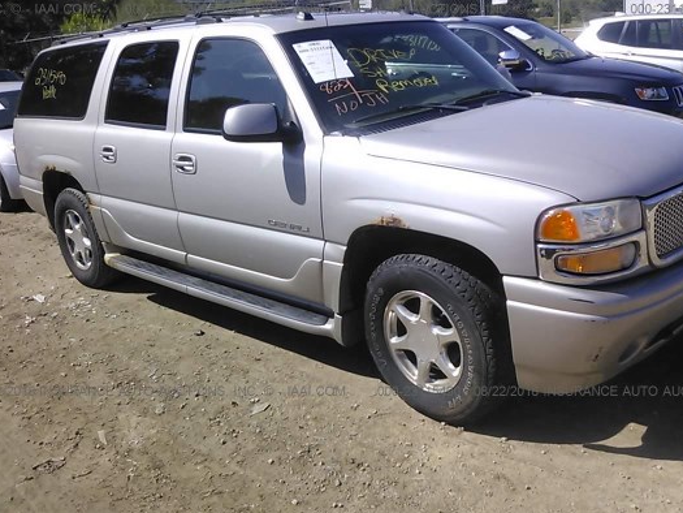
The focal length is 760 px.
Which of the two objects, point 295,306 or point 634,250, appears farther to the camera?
point 295,306

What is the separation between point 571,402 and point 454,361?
0.70 meters

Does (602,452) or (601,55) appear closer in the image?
(602,452)

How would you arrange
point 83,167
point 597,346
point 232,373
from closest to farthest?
point 597,346
point 232,373
point 83,167

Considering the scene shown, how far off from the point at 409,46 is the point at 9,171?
605 centimetres

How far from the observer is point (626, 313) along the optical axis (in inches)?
117

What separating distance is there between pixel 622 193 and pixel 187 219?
252 centimetres

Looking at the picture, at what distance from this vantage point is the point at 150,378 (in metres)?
4.44

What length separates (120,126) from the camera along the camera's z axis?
16.2 ft

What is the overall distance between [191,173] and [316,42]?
104 centimetres

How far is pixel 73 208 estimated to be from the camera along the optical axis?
5.62 m

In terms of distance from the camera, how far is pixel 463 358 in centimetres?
338

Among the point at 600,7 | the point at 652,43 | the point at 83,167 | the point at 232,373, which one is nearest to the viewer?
the point at 232,373

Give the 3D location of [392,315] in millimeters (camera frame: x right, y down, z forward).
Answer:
(242, 282, 3643)

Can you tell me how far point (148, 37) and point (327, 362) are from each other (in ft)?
7.62

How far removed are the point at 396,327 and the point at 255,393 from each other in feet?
3.06

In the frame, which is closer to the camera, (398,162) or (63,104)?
(398,162)

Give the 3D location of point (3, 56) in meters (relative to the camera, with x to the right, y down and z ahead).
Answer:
(-12.06, -7.13, 27.55)

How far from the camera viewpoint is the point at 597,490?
3086 millimetres

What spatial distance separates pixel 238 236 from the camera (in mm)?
4208

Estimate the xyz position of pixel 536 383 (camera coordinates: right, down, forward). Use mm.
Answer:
(819, 532, 3197)

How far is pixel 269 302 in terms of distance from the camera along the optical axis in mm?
4208

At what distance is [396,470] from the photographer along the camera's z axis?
11.0 feet
